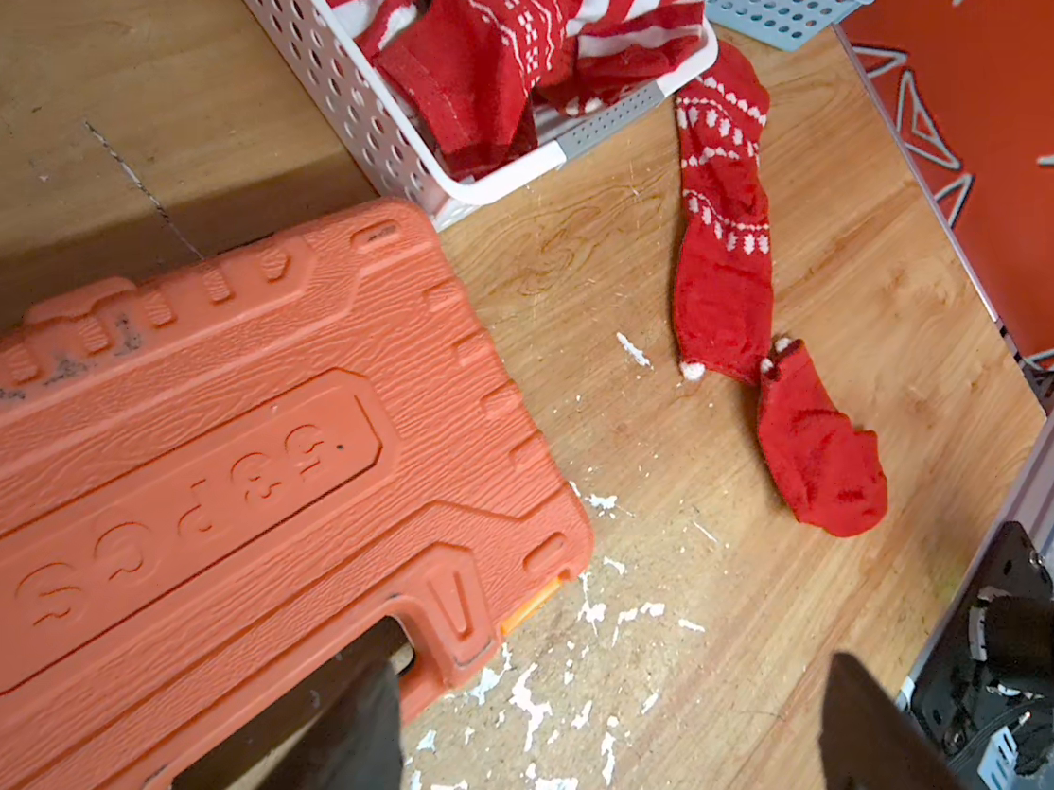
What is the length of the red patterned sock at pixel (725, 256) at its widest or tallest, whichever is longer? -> I make the red patterned sock at pixel (725, 256) about 9.6 inches.
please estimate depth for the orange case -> I'd estimate 7.9 inches.
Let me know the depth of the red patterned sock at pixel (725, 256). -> Looks like 17.7 inches.
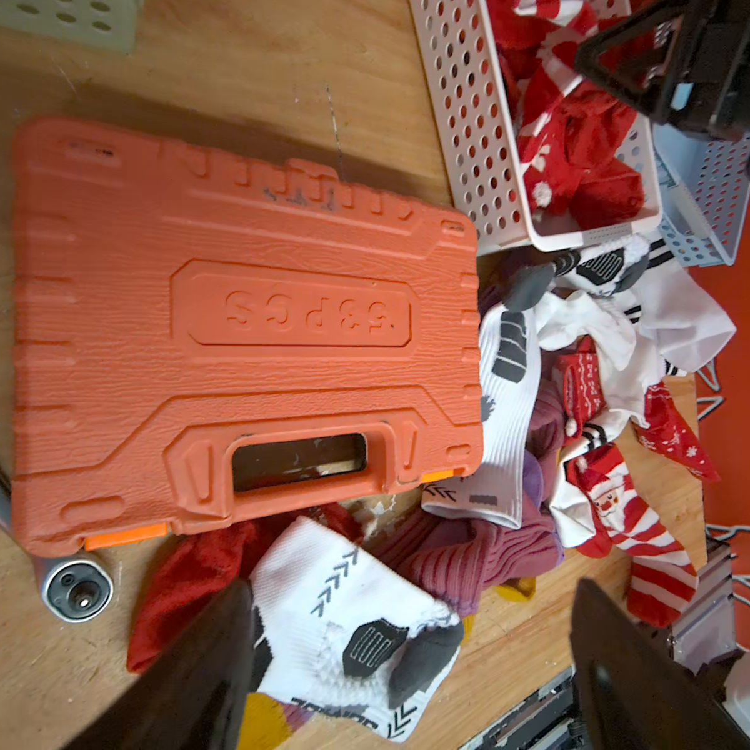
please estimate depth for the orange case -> I'd estimate 8.8 inches.
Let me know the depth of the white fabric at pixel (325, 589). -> Looks like 10.3 inches.
